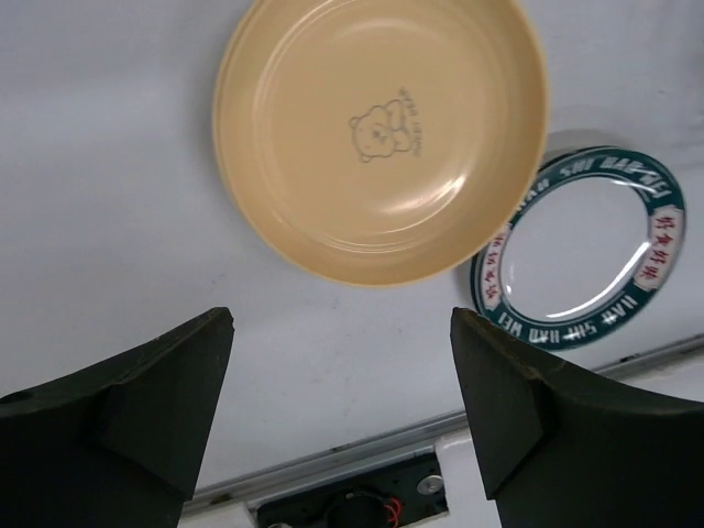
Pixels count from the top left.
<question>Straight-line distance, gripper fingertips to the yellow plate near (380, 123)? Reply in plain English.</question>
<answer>About 17.1 cm straight-line.</answer>
